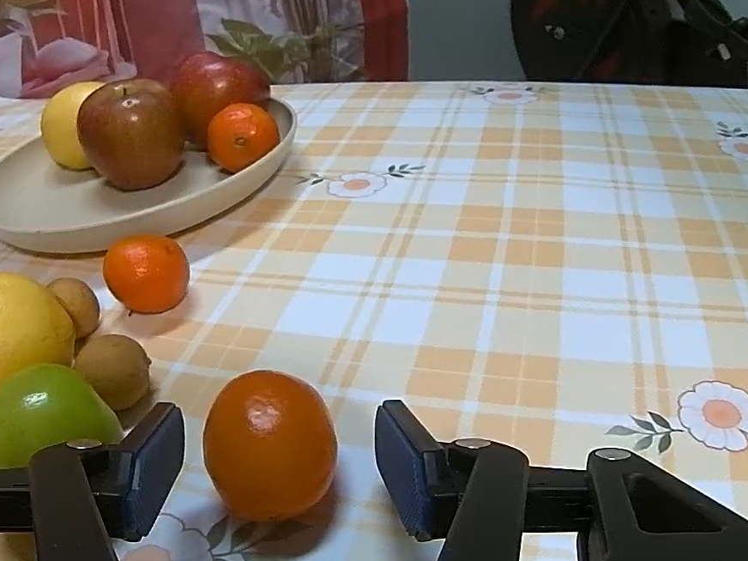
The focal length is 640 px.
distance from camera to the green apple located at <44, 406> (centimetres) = 14.3
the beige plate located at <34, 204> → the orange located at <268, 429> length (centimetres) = 29.8
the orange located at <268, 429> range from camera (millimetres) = 132
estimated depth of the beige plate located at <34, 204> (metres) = 0.379
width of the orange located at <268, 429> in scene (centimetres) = 3.0
